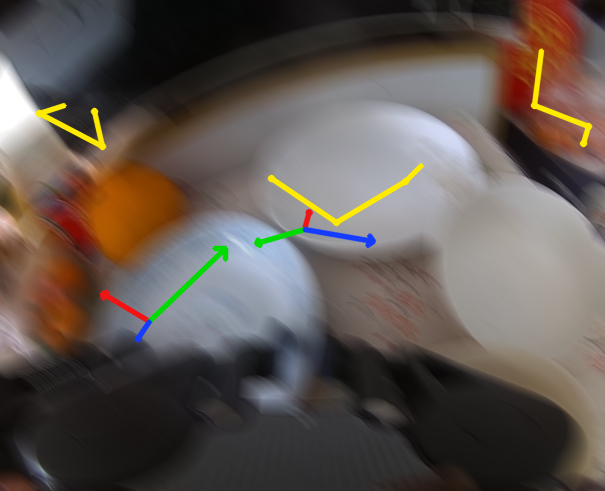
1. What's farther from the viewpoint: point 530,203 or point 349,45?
Point 349,45 is further.
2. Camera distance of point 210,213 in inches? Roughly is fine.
Roughly 10 inches from the viewpoint.
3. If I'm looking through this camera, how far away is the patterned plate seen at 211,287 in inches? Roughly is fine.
The camera is 8 inches from the patterned plate seen at 211,287.
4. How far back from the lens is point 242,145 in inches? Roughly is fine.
The depth is 11 inches.
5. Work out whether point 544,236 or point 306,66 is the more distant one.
That's point 306,66.
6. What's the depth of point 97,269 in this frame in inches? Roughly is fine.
Depth: 10 inches.
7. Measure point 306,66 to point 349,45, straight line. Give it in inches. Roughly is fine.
Just about 2 inches.
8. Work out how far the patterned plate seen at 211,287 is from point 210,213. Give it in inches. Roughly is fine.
Roughly 3 inches.
